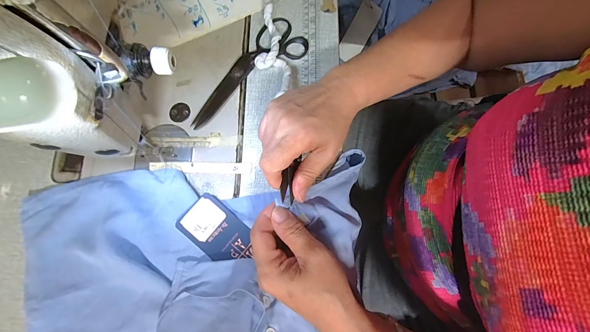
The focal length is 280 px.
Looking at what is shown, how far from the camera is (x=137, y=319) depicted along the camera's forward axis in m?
0.276

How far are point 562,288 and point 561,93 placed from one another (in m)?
0.136

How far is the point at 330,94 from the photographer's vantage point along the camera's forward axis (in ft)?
0.852

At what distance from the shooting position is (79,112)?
160 millimetres

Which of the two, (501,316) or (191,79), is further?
(191,79)

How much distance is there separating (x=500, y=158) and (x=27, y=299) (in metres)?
0.450

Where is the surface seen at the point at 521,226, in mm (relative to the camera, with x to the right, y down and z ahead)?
(170, 45, 205)

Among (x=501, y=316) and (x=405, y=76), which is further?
(x=405, y=76)

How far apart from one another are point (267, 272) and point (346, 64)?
20.9 centimetres

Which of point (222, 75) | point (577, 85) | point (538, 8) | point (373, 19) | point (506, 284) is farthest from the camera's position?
point (373, 19)

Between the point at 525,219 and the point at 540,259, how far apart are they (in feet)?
0.092

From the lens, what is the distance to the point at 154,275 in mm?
272

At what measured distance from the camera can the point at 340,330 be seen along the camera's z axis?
0.220 metres

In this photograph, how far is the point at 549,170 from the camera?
0.634 feet

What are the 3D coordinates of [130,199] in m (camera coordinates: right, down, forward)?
(-0.173, 0.035, 0.296)

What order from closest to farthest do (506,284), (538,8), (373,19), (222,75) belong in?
(506,284), (538,8), (222,75), (373,19)

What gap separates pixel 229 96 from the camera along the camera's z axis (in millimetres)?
331

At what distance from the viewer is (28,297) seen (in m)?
0.277

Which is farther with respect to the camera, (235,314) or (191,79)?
(191,79)

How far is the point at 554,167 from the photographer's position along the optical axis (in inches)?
7.51

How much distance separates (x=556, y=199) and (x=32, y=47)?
12.51 inches

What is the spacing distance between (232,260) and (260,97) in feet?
0.600

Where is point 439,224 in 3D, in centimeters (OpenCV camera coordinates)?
(16.0, 6.4, 30.5)
